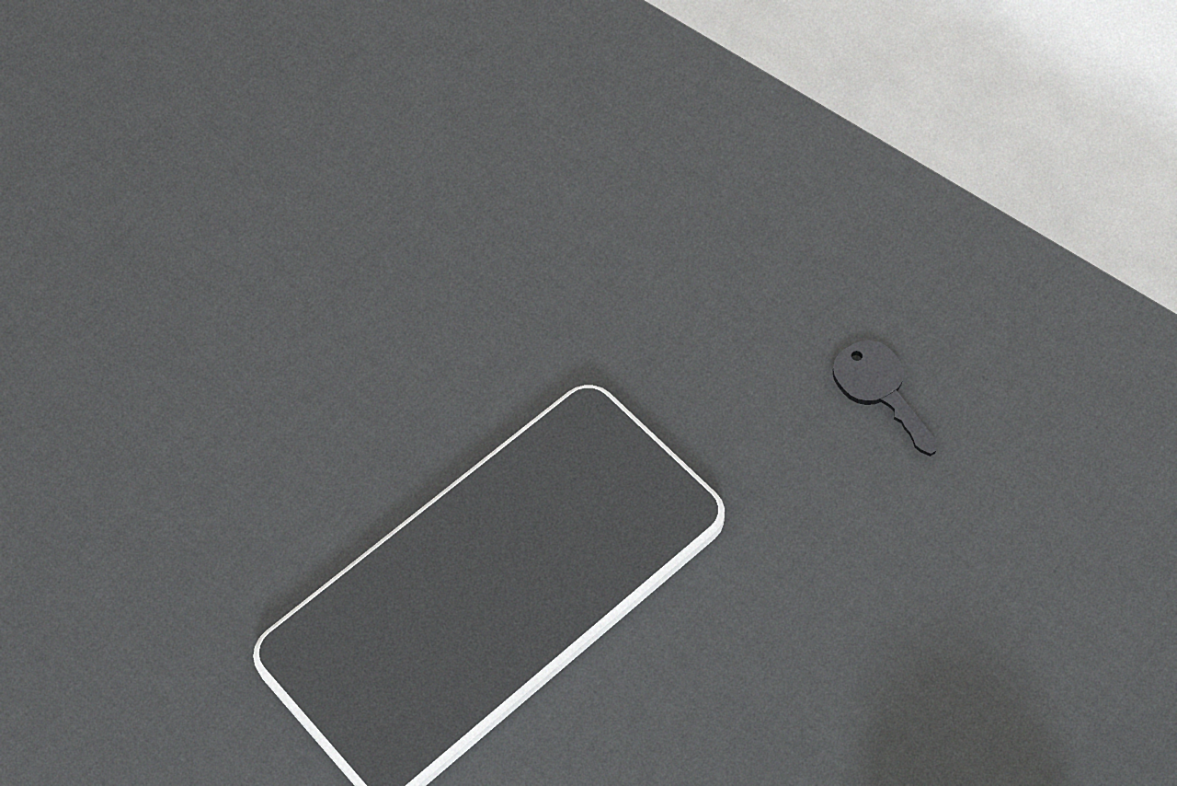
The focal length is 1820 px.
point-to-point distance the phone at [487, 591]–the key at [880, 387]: 152 mm
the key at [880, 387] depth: 620 mm
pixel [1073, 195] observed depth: 953 mm
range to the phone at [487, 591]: 581 mm
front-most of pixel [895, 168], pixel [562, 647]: pixel [562, 647]
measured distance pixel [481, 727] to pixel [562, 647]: 36 mm
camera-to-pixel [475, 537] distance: 590 mm
